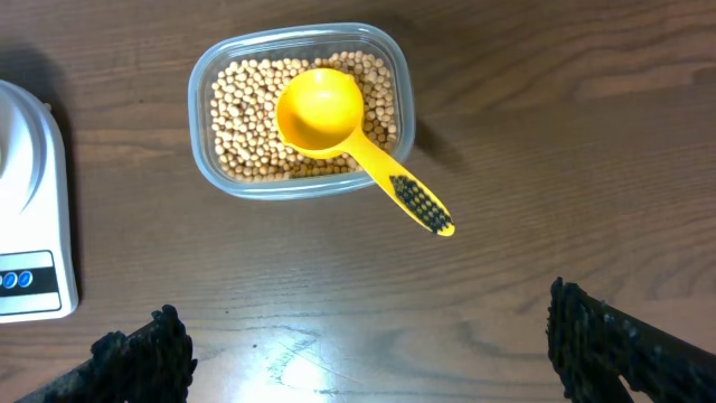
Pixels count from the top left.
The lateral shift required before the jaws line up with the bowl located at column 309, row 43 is 0.035 m left.
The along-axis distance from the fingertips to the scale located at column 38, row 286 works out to 0.182 m.
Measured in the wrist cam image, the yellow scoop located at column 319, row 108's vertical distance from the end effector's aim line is 0.021 m up.
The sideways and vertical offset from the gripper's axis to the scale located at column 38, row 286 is 0.279 m left and 0.129 m down.
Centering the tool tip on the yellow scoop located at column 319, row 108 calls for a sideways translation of 0.027 m left.
